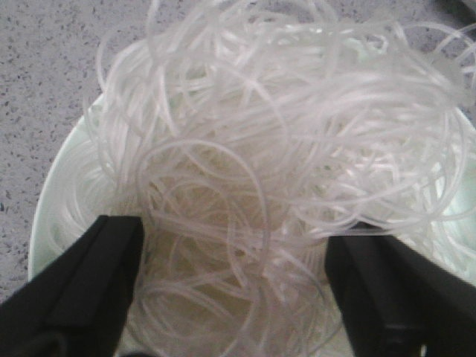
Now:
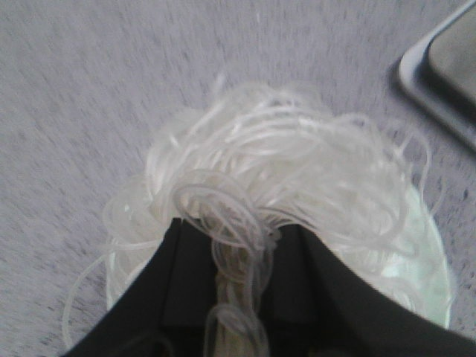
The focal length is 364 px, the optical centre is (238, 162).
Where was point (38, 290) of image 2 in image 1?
out of view
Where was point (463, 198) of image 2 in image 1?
out of view
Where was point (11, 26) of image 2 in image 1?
out of view
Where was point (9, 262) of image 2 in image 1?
out of view
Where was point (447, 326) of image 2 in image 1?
out of view
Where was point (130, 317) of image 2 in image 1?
on the gripper
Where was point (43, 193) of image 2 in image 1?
out of view
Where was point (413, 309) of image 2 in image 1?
out of view
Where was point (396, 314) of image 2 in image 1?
on the gripper
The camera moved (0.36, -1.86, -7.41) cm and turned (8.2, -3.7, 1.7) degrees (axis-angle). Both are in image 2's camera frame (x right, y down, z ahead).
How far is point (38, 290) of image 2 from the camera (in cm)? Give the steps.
In image 1: out of view, so can't triangulate
Depth by eye ≈ 24.0 cm
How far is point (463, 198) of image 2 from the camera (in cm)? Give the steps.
In image 1: out of view, so can't triangulate
Depth by eye ≈ 23.6 cm
